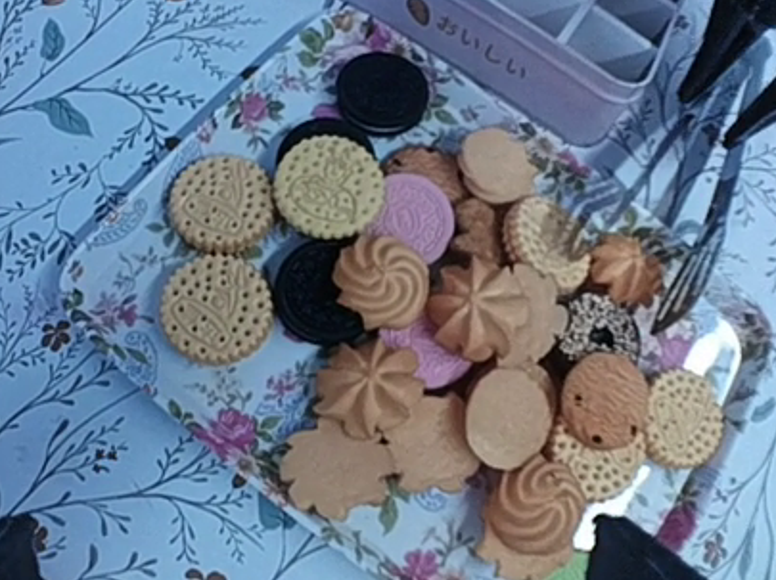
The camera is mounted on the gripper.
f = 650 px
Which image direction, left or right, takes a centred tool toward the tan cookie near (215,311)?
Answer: Left
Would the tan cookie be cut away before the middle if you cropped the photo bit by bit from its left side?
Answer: Yes
